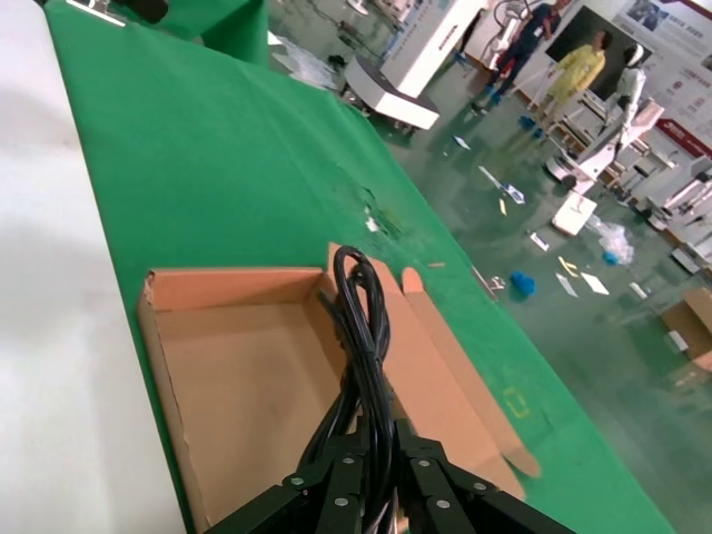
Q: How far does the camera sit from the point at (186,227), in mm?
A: approx. 461 mm
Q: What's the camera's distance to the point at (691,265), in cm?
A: approx. 596.0 cm
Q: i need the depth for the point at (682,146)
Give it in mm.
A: approx. 6274 mm
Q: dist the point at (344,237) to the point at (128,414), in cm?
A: approx. 37.7 cm
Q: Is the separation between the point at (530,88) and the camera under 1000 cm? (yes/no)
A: yes
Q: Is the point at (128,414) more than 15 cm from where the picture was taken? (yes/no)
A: yes
